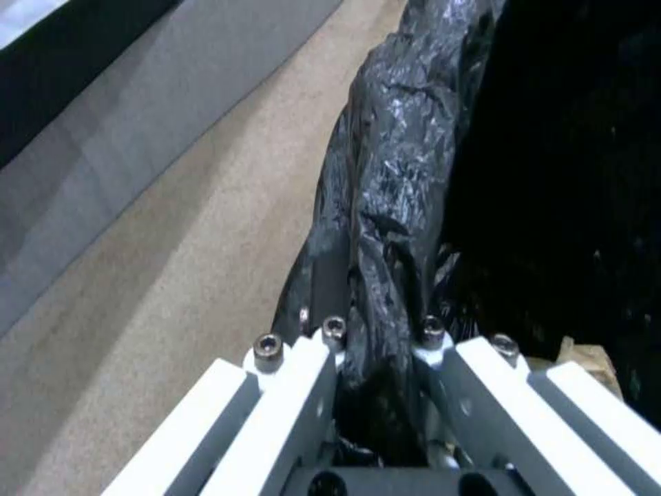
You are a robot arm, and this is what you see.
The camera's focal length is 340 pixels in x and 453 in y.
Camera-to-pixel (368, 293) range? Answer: 9.6cm.
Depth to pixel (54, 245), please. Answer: 43.6cm.
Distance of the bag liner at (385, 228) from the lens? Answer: 10.2cm.
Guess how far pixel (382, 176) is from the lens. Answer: 10.6cm.
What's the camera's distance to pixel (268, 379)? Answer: 9.1cm.
